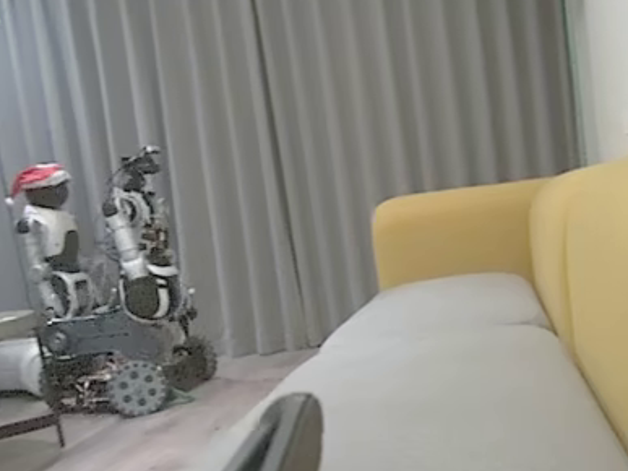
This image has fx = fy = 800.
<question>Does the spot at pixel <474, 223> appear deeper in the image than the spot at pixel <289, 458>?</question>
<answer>Yep</answer>
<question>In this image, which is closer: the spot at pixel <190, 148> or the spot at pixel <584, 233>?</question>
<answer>spot at pixel <584, 233></answer>
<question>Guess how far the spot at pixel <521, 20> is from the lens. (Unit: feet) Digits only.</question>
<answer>12.3</answer>
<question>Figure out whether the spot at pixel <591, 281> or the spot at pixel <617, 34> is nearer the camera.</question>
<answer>spot at pixel <591, 281></answer>
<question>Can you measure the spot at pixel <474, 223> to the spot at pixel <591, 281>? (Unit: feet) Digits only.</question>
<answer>5.6</answer>
